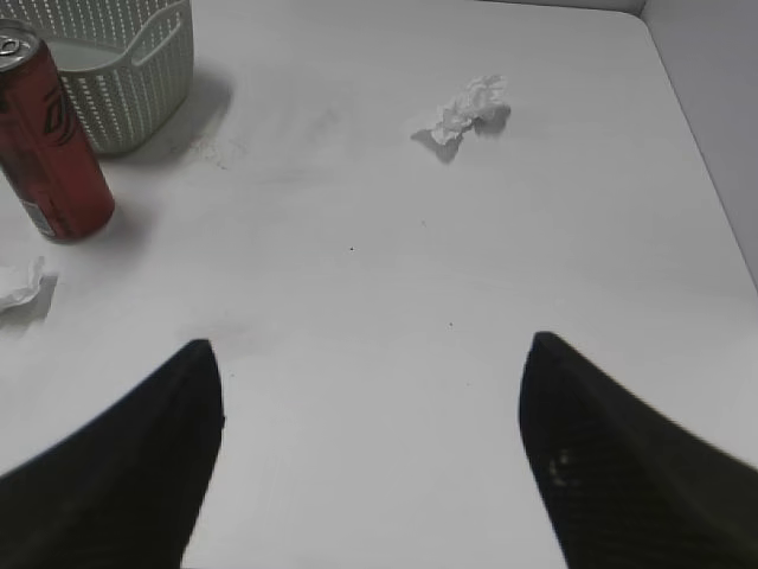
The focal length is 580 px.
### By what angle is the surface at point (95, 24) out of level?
76 deg

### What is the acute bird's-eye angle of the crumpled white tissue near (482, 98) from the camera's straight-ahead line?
50 deg

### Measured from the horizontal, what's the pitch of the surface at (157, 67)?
82 deg

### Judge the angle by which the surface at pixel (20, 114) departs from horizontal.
89 deg

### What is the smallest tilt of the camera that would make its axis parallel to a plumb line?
35 deg

